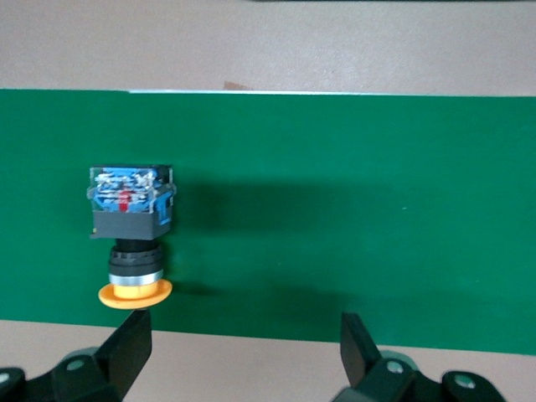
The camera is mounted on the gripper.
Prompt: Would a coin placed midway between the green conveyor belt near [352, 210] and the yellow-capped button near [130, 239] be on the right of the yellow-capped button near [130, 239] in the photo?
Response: yes

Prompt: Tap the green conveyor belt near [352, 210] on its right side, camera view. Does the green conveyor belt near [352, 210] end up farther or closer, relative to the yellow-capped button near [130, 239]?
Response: closer

